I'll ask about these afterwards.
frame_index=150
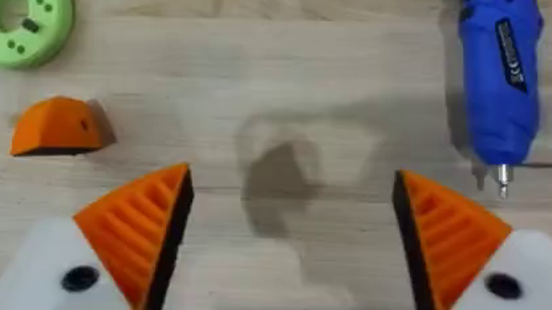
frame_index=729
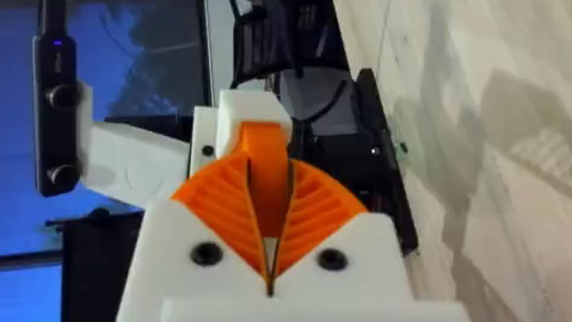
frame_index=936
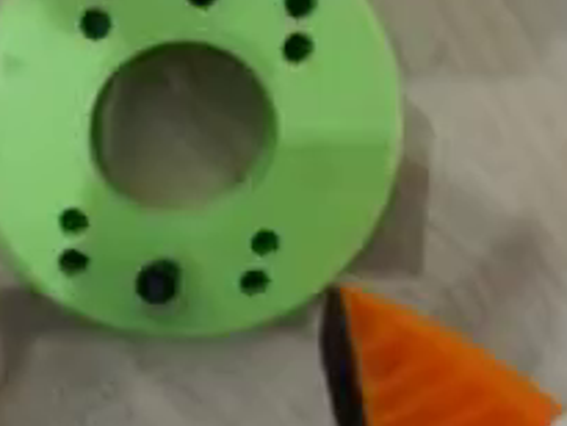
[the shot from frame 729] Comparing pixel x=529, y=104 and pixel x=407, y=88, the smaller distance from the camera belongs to pixel x=529, y=104.
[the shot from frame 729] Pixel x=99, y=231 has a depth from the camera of 79.0 inches.
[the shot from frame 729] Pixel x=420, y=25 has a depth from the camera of 14.2 inches.
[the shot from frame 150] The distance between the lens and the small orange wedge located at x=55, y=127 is 12.6 inches.
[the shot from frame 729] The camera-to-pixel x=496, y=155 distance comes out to 11.1 inches.
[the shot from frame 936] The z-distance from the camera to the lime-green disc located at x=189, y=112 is 8.8 inches.
